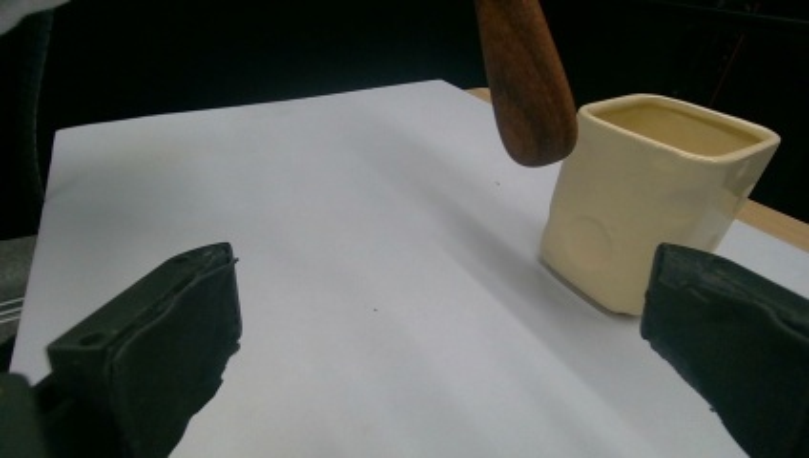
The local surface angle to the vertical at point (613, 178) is 1°.
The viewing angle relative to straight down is 54°.
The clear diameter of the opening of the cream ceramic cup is 0.081 metres.
